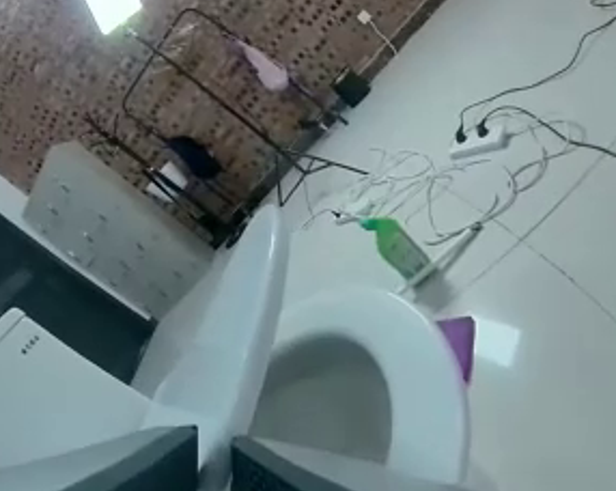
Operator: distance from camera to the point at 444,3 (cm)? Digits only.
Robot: 246.2
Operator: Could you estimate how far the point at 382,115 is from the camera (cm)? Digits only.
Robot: 197.0
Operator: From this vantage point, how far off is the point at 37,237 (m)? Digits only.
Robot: 2.481
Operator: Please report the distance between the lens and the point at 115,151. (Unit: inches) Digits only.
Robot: 106.1
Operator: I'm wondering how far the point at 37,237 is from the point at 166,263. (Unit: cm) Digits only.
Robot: 139.7
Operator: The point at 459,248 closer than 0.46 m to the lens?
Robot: No
